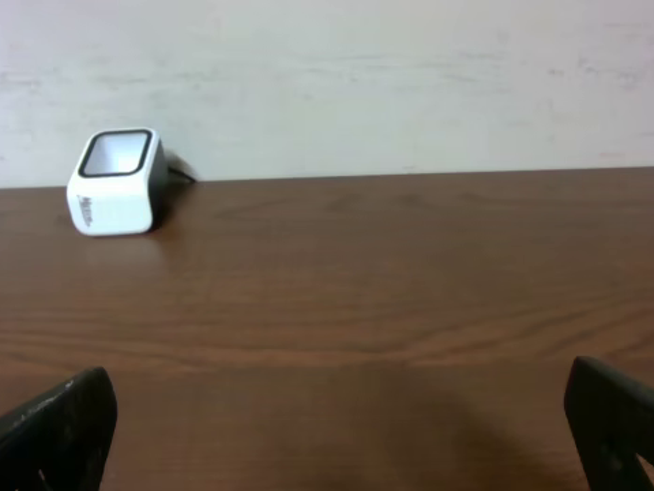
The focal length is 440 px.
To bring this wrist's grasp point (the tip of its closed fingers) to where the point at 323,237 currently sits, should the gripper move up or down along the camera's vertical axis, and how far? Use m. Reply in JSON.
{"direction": "up", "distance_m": 0.042}

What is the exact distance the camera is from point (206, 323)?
36.3cm

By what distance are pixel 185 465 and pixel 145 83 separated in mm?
463

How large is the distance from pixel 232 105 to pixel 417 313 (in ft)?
1.19

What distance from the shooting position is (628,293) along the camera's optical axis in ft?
1.20

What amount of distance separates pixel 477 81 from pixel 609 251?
257mm

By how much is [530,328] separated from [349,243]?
0.19m

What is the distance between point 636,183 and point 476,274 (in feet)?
1.01

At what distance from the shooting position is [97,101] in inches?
22.06

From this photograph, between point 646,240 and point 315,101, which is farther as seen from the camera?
point 315,101

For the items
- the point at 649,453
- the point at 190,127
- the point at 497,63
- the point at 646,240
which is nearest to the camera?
the point at 649,453

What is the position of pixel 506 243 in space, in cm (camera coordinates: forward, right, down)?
(44.4, 18.1, -0.2)

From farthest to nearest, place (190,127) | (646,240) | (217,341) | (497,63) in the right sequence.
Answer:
(190,127), (497,63), (646,240), (217,341)

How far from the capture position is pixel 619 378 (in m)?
0.08

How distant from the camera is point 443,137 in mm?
579

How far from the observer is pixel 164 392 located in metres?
0.30

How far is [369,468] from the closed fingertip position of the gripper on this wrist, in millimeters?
181

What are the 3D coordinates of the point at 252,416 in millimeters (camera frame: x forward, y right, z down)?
(283, -47, 109)

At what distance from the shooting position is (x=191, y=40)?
52.3 cm

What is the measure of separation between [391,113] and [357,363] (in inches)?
14.15

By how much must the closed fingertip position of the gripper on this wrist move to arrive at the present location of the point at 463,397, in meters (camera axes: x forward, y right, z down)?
(0.192, 0.088, 0.065)

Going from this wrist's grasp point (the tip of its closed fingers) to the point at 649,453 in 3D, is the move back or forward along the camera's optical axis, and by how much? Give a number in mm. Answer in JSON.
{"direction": "back", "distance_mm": 25}

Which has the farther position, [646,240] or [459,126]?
[459,126]

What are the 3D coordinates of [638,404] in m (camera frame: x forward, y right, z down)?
(0.072, 0.052, 0.026)

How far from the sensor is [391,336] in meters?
0.34

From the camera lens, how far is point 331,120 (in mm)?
570

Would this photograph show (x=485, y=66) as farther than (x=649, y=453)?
Yes
